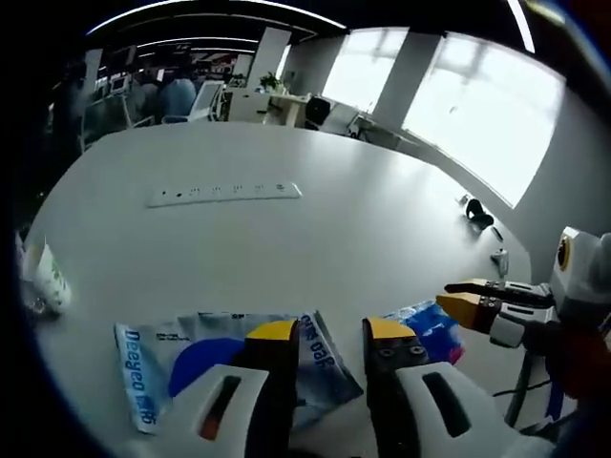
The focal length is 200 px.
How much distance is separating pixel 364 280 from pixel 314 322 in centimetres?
11.3

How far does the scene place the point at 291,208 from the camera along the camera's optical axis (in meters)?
0.354

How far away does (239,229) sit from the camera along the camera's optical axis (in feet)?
0.901

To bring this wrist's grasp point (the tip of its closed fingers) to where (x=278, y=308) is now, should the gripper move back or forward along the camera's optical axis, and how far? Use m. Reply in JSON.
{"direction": "forward", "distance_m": 0.083}

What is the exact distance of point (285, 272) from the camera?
0.812 ft

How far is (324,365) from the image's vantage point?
156 mm

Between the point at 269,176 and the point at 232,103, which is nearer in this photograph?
the point at 269,176

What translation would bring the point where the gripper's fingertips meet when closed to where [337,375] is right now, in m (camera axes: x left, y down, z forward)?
(-0.014, 0.074, 0.023)

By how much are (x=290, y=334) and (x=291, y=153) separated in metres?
0.562

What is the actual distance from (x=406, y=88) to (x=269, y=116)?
2772 millimetres

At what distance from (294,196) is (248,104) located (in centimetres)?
281.6

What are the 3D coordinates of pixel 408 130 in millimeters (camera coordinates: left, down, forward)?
(-1112, -1397, 2278)

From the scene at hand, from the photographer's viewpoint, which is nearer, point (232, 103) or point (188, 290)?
point (188, 290)

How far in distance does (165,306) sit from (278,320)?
125 mm

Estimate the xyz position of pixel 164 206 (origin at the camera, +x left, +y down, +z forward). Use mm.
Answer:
(261, -46, 251)

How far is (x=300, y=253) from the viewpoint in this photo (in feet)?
0.918

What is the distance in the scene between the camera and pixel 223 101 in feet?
6.970

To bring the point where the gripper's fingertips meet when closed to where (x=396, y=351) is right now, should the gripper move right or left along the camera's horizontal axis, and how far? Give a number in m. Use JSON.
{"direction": "right", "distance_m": 0.034}

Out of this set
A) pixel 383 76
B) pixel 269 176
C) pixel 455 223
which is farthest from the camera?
pixel 383 76

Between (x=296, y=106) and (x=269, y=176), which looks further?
(x=296, y=106)

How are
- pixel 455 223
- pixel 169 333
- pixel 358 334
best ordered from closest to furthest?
pixel 169 333
pixel 358 334
pixel 455 223

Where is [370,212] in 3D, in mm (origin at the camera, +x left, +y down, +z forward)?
(-101, -50, 435)

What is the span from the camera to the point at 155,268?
0.177 metres

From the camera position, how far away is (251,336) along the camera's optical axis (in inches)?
3.41

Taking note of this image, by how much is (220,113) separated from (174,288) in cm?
294.5

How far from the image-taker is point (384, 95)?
2436mm

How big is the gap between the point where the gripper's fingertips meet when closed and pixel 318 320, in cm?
8.0
